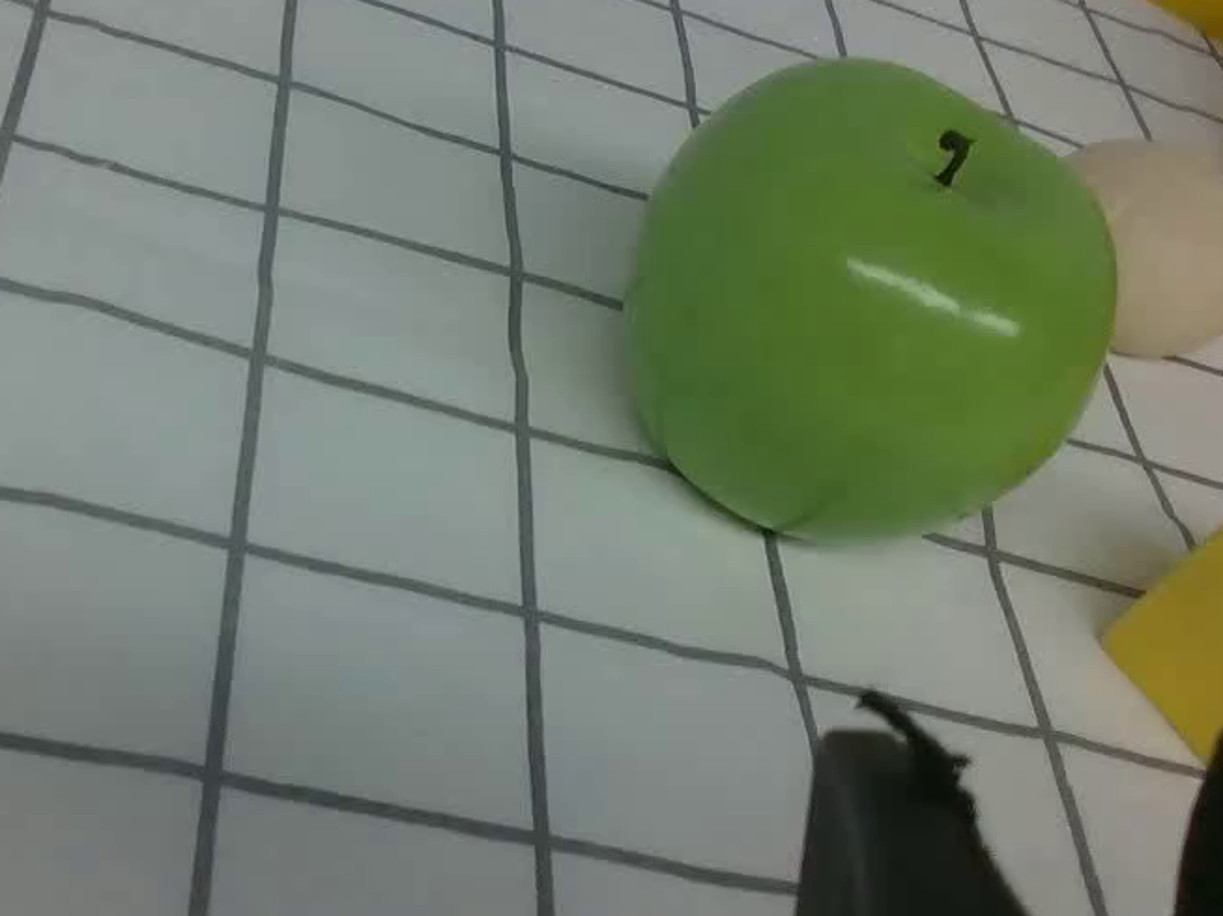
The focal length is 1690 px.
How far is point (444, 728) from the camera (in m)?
0.23
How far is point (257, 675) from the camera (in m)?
0.22
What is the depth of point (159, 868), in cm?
19.8
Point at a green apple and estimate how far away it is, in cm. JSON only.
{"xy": [868, 305], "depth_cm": 24.3}
